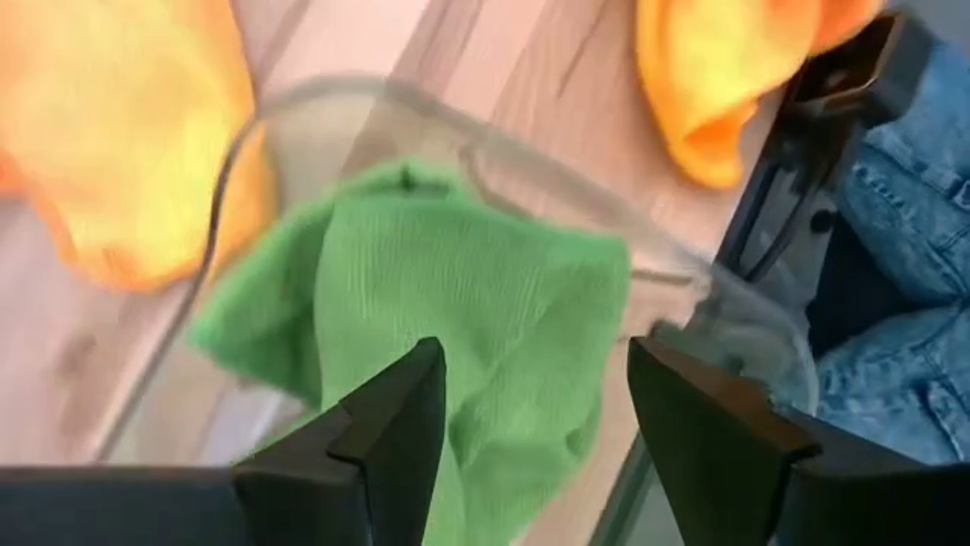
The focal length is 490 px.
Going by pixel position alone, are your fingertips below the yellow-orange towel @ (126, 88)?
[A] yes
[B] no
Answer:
A
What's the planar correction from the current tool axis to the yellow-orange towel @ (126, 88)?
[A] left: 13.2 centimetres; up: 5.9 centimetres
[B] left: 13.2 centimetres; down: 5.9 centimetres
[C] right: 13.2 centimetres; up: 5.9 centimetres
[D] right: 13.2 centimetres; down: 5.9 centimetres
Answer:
A
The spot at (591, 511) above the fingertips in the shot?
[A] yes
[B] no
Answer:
B
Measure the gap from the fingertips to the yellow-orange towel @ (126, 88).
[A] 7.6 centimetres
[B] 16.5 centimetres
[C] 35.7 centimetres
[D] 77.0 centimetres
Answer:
B
